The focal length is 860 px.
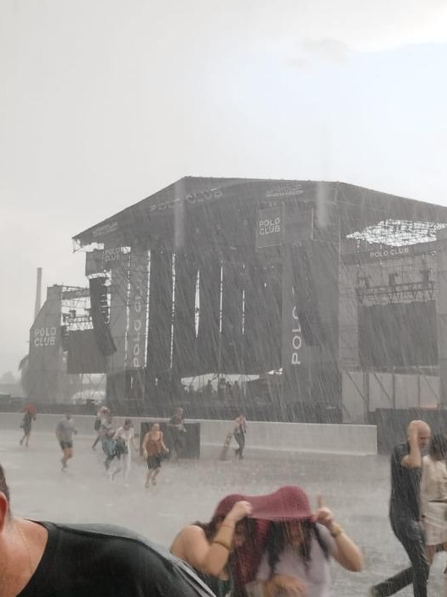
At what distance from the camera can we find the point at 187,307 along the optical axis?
37847 mm

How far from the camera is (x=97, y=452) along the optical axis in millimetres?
24733

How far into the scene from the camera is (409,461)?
6.22 metres

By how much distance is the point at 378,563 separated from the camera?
9.05m

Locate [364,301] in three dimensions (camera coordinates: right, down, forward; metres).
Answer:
(5.48, 0.05, 33.53)

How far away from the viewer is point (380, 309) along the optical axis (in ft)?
109

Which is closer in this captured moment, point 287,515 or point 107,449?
point 287,515

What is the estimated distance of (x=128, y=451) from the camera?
61.9ft

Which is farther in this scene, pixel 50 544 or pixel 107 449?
pixel 107 449

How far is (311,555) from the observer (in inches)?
134

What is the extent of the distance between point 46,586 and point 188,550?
2125 millimetres

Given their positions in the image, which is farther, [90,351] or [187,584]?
[90,351]

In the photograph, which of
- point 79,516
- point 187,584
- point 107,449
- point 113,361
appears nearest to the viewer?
point 187,584

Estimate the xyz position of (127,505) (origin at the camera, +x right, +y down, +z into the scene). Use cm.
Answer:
(-148, 314, 1378)

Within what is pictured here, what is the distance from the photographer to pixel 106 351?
32.1 metres

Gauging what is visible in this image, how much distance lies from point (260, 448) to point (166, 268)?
1406 centimetres

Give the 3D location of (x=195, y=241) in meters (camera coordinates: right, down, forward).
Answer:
(-1.22, -2.57, 37.86)

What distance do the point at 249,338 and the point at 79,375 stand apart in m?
13.4

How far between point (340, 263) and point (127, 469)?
16820 millimetres

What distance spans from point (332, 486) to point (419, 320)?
55.0 ft

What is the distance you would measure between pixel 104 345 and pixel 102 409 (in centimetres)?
1083

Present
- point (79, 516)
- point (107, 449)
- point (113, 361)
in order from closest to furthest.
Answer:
point (79, 516)
point (107, 449)
point (113, 361)

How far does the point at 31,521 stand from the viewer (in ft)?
4.63
